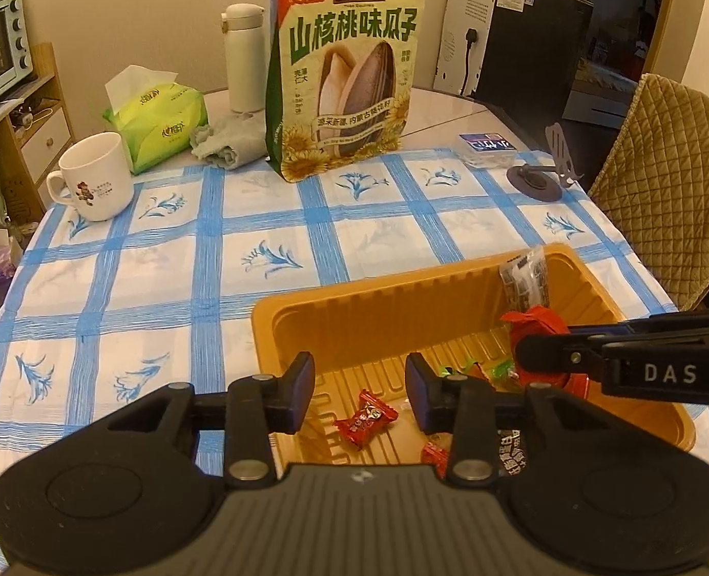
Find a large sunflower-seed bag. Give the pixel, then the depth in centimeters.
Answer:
[345, 77], 38.3 centimeters

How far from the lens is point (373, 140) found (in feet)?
1.573

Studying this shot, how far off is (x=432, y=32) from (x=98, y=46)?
3.392 feet

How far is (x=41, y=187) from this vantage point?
797 millimetres

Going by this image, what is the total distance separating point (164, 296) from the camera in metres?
0.323

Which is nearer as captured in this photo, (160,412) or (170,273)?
(160,412)

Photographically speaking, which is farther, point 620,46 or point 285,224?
point 620,46

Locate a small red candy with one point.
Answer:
(366, 417)

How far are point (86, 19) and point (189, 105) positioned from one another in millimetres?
802

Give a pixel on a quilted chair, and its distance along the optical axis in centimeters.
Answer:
[679,189], 58.9 centimeters

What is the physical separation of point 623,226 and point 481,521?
96.9 centimetres

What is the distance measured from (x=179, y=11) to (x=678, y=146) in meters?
1.321

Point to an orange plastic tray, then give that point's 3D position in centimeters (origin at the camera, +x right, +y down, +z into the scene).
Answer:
[372, 297], at (1.2, 0.6, 26.1)

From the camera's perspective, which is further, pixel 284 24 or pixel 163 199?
pixel 163 199

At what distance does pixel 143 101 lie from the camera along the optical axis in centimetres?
42.5

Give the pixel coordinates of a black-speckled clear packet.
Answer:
(525,276)

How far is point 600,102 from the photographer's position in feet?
8.508

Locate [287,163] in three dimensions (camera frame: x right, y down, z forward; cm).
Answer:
(-8.1, -14.9, 43.7)

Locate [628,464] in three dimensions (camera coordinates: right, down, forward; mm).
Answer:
(51, 34, 53)

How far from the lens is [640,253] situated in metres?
0.725

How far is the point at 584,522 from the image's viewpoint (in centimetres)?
4.2

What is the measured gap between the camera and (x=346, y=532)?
0.048m

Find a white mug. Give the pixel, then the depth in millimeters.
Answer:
(97, 177), 337 millimeters
